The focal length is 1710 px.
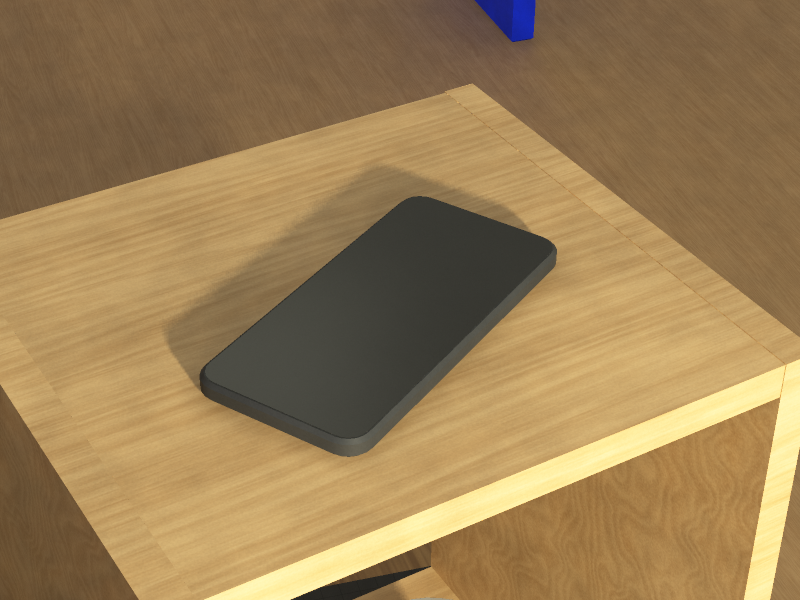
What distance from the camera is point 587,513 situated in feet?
2.587

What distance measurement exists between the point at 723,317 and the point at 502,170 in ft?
0.431

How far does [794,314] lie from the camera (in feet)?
7.712

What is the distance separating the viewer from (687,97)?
9.330 ft

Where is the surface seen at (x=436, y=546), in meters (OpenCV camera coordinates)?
(0.020, 0.137, 0.951)

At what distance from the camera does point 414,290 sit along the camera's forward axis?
2.120 feet

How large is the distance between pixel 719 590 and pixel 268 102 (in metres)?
2.181

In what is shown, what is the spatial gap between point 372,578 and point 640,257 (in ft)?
1.197

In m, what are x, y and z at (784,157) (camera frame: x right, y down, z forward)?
(0.606, -0.225, 2.690)

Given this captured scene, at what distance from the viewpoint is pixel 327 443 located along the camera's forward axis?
22.78 inches

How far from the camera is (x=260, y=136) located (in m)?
2.726

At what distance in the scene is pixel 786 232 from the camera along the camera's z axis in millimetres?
2516

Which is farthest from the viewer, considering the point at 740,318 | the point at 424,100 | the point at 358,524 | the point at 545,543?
the point at 545,543

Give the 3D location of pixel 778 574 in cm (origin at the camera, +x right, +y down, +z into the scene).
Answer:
(43.1, 31.3, 194.4)

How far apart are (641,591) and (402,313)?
0.212 meters

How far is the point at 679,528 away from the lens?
2.370 feet

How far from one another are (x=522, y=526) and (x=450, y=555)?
0.320ft

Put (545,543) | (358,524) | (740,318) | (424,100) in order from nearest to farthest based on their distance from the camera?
(358,524) < (740,318) < (424,100) < (545,543)

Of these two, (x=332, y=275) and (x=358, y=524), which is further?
(x=332, y=275)

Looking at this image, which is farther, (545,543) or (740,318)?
(545,543)

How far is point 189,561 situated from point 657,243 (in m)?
0.249

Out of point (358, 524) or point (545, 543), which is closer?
point (358, 524)

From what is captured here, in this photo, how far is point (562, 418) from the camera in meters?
0.599
